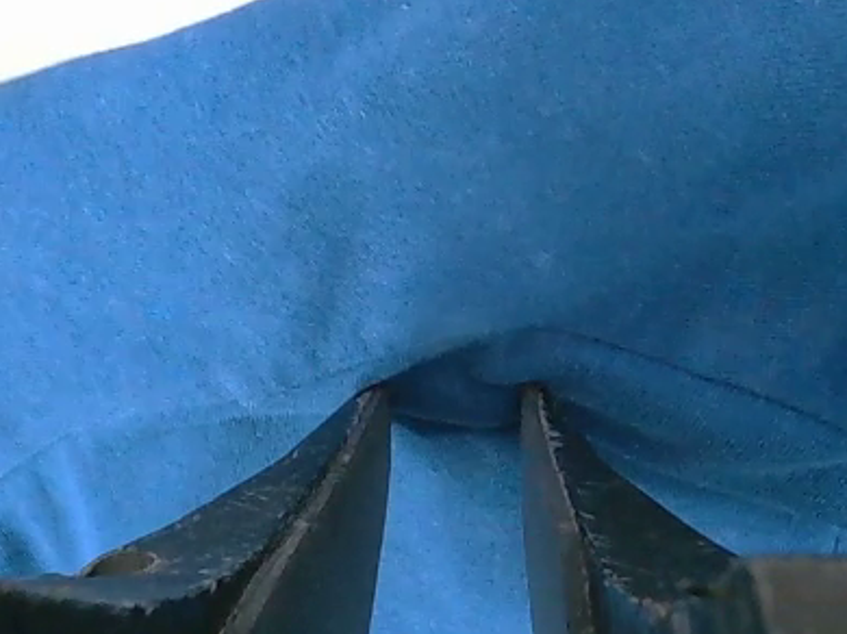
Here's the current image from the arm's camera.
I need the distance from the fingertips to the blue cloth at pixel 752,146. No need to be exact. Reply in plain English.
Looks like 0.07 m.
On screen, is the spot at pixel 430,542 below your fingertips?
Yes.
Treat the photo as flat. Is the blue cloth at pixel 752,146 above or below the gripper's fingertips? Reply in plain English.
The blue cloth at pixel 752,146 appears above the gripper's fingertips in the photo.
